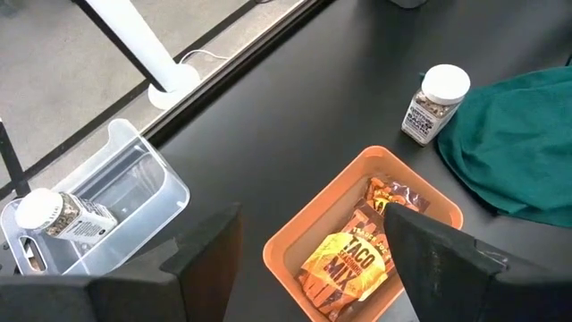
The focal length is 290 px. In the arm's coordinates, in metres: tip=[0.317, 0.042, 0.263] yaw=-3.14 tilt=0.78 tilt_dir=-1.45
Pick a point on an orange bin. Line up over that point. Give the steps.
Orange bin: pixel (307, 234)
Where the gripper would land: (323, 266)
Gap right in the picture ≈ -0.019 m
Gap up in the picture ≈ 0.039 m
Picture right, in the arm's axes = (cos(yaw), sin(yaw)) = (cos(-3.14), sin(-3.14)) = (-1.000, -0.002)
Picture up, in the arm's axes = (-sin(yaw), cos(yaw)) = (0.002, -1.000)
Move = gap right * picture right + gap up * picture up = -0.019 * (-1.000, -0.002) + 0.039 * (0.002, -1.000) = (0.019, -0.039) m
Goal = tip + move = (0.317, 0.042) + (0.019, -0.039) = (0.336, 0.003) m
Length of the move = sqrt(0.019^2 + (-0.039)^2) = 0.043 m
Lined up before the move (within 0.02 m)? 0.043 >= 0.02, so no
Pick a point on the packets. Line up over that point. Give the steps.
Packets: pixel (352, 255)
Where the gripper would land: (323, 266)
Gap right in the picture ≈ 0.032 m
Gap up in the picture ≈ 0.011 m
Picture right, in the arm's axes = (cos(yaw), sin(yaw)) = (cos(-3.14), sin(-3.14)) = (-1.000, -0.002)
Picture up, in the arm's axes = (-sin(yaw), cos(yaw)) = (0.002, -1.000)
Move = gap right * picture right + gap up * picture up = 0.032 * (-1.000, -0.002) + 0.011 * (0.002, -1.000) = (-0.032, -0.011) m
Goal = tip + move = (0.317, 0.042) + (-0.032, -0.011) = (0.285, 0.031) m
Length of the move = sqrt((-0.032)^2 + (-0.011)^2) = 0.034 m
Lined up before the move (within 0.02 m)? 0.034 >= 0.02, so no
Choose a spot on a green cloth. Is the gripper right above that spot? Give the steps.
Green cloth: pixel (517, 142)
Where the gripper would land: (323, 266)
Gap right in the picture ≈ 0.240 m
Gap up in the picture ≈ 0.137 m
Picture right, in the arm's axes = (cos(yaw), sin(yaw)) = (cos(-3.14), sin(-3.14)) = (-1.000, -0.002)
Picture up, in the arm's axes = (-sin(yaw), cos(yaw)) = (0.002, -1.000)
Move = gap right * picture right + gap up * picture up = 0.240 * (-1.000, -0.002) + 0.137 * (0.002, -1.000) = (-0.240, -0.137) m
Goal = tip + move = (0.317, 0.042) + (-0.240, -0.137) = (0.077, -0.095) m
Length of the move = sqrt((-0.240)^2 + (-0.137)^2) = 0.276 m
Lined up (within 0.02 m)? 0.276 >= 0.02, so no
